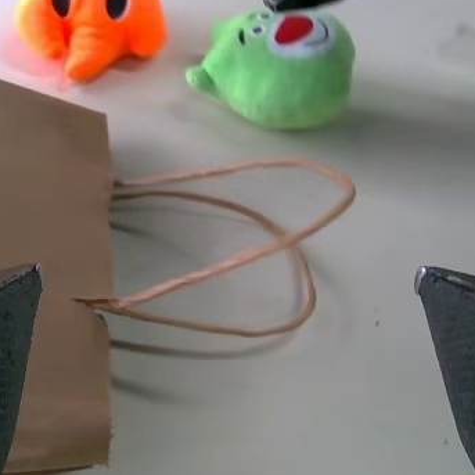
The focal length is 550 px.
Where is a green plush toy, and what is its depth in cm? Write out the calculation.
Location: (280, 68)
Endpoints: (189, 69), (351, 69)
Apparent size = 351 - 189 = 162 px
True size ≈ 9.0 cm
Distance from the camera = focal length · true size / apparent size = 550 · 9.0 / 162 = 30.6 cm
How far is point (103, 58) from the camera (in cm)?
33.0
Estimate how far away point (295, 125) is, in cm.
29.9
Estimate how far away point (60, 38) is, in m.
0.33
